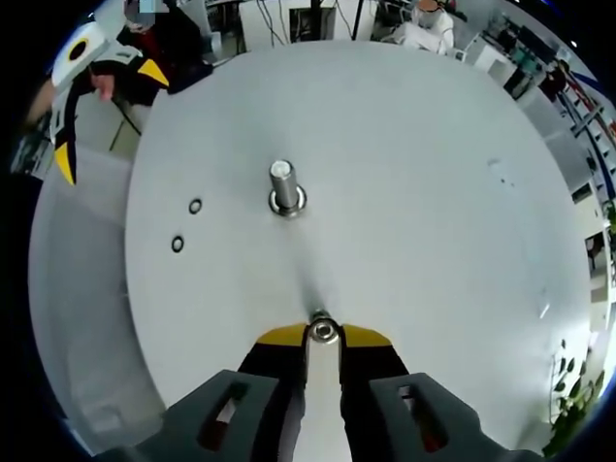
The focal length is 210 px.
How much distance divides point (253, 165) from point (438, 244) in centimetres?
22.4

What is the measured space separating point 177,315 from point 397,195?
0.887ft

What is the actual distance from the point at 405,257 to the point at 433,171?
0.125m

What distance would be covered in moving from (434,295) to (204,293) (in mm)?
232

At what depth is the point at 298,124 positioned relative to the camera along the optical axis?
0.241 m

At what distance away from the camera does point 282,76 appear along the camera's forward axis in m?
0.283

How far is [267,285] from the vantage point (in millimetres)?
182

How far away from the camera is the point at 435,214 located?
20.2cm

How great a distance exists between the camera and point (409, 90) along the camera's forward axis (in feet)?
0.910

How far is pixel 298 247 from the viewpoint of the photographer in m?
0.193

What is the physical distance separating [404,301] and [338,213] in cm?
10.9

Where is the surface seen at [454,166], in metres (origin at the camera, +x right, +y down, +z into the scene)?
(0.202, -0.092, 0.224)

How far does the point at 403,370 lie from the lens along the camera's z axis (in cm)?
6.2

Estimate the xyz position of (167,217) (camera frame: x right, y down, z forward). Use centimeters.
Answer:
(-16.8, -1.7, 20.6)

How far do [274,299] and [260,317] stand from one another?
0.022m

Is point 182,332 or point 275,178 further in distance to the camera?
point 182,332

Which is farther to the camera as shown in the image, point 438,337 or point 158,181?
point 158,181

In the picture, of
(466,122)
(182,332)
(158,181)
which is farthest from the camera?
(466,122)

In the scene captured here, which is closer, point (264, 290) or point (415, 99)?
point (264, 290)

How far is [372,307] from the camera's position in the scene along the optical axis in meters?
0.175

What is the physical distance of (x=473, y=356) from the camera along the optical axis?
0.149 meters

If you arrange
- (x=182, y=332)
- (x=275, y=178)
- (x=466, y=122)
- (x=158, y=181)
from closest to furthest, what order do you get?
(x=275, y=178), (x=182, y=332), (x=158, y=181), (x=466, y=122)

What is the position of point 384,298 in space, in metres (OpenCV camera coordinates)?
(0.071, 0.063, 0.177)
